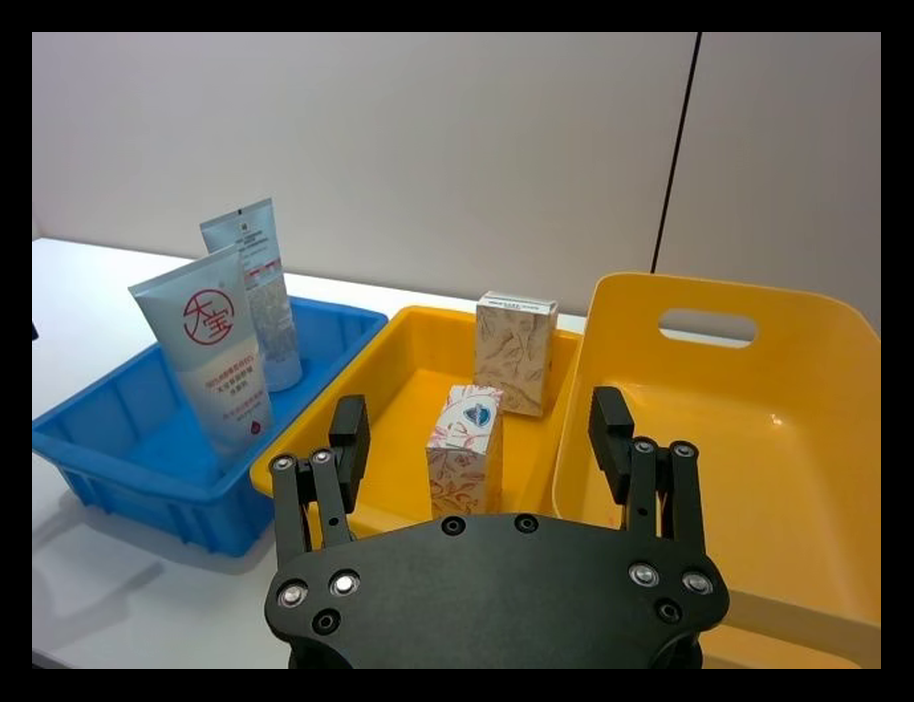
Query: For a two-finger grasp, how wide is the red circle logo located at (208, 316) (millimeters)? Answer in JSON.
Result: {"answer_mm": 33}
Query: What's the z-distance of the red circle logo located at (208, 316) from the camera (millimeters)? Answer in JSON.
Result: {"answer_mm": 330}
